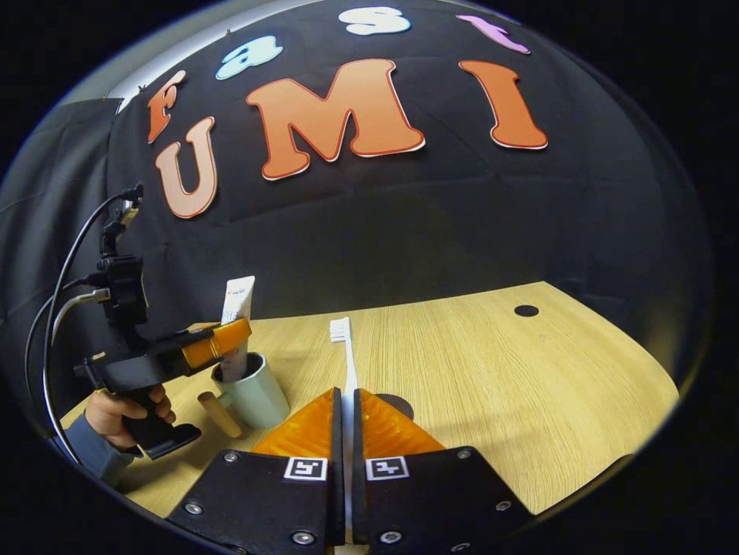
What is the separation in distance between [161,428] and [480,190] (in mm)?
648

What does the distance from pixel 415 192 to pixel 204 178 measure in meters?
0.53

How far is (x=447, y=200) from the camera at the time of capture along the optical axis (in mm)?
484

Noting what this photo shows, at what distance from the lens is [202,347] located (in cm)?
17.6

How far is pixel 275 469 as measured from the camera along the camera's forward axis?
5.3 cm

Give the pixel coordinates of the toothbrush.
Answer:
(352, 381)

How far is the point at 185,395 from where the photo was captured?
29.3cm

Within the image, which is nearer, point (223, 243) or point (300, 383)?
point (300, 383)

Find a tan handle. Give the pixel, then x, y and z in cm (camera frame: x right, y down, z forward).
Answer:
(218, 412), at (-15.0, 15.3, 18.7)

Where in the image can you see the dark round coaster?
[399,402]

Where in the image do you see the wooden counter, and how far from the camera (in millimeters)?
(503, 385), 238 millimeters

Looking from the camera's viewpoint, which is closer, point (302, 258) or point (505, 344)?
point (505, 344)

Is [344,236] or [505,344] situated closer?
[505,344]

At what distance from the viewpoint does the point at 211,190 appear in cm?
53.4

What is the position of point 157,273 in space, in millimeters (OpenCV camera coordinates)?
(-665, -37, 597)

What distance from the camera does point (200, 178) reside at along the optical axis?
52.6cm

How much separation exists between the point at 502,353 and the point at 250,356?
1.081 feet

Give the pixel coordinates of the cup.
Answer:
[252, 393]

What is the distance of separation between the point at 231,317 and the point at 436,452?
0.827 ft

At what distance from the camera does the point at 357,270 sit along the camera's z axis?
56.1 cm

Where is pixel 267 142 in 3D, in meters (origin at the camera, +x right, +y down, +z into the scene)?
(-0.218, -0.363, 0.475)

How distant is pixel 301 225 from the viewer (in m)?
0.54
